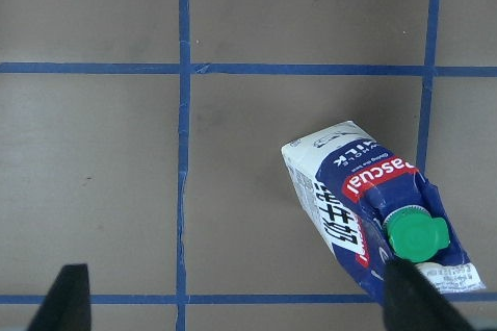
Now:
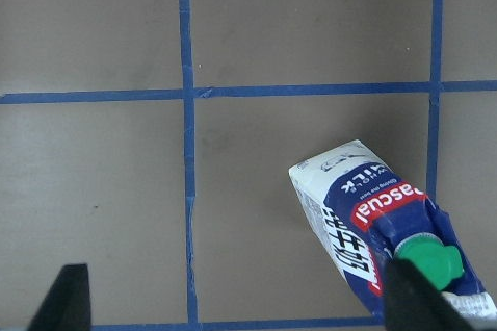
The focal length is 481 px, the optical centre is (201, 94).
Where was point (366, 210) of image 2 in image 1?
[357, 182]
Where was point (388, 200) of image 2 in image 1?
[379, 173]
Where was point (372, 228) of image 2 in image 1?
[363, 199]
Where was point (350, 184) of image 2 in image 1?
[343, 158]
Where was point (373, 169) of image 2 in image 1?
[366, 144]
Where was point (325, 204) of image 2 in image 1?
[317, 178]
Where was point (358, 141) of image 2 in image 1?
[350, 121]
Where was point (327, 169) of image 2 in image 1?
[319, 145]
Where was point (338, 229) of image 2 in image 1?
[328, 203]
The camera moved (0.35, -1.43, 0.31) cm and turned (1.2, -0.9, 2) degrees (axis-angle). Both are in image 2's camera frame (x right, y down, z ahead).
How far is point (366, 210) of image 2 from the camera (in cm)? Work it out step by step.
In image 1: (357, 182)
Lens distortion: small
Without the rotation = (357, 182) rotated by (-1.2, 0.9, -2) degrees = (369, 187)
Parallax in y = 187 - 210 = -23 px
Pixels from centre = 187 - 94 = 93 px
Depth = (focal length × move down - pixels from centre × move ahead) / parallax = (481 × (-1.43) - 93 × 0.31) / (-23) = (-687.83 - 28.83) / (-23) = -716.66 / (-23) = 31.2 cm
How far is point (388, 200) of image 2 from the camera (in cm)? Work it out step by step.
In image 1: (379, 173)
Lens distortion: small
Without the rotation = (379, 173) rotated by (-1.2, 0.9, -2) degrees = (391, 177)
Parallax in y = 177 - 200 = -23 px
Pixels from centre = 177 - 94 = 83 px
Depth = (focal length × move down - pixels from centre × move ahead) / parallax = (481 × (-1.43) - 83 × 0.31) / (-23) = (-687.83 - 25.73) / (-23) = -713.56 / (-23) = 31.0 cm
